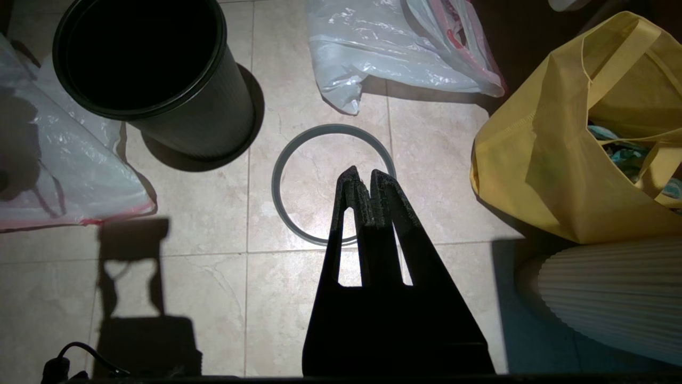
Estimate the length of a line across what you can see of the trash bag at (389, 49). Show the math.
Real span ≈ 35.2 cm
Opposite edges: (311, 59), (485, 38)
Span in the image = sqrt((485 - 311)^2 + (59 - 38)^2) = 175 px
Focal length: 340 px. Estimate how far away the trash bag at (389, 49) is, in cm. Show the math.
Distance = focal length * real span / span in the image = 340 * 35.2 / 175 = 68.4 cm
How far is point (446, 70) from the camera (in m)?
0.691
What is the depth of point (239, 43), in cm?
79.5
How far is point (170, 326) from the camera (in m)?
0.660
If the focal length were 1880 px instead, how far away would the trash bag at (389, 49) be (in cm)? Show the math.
Distance = focal length * real span / span in the image = 1880 * 35.2 / 175 = 378.1 cm
